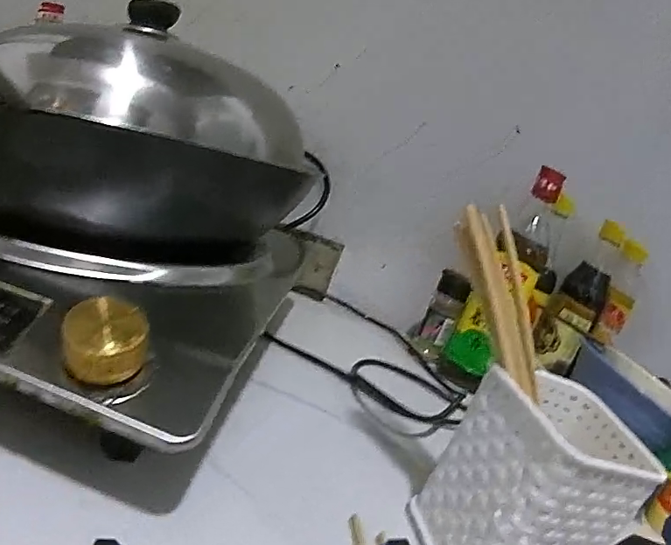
the spot at pixel (504,129) depth value	64.0 centimetres.
the spot at pixel (569,295) z-depth	60.9 centimetres.
depth to the spot at pixel (404,192)	66.4 centimetres.
measured depth of the spot at pixel (615,128)	62.7 centimetres.
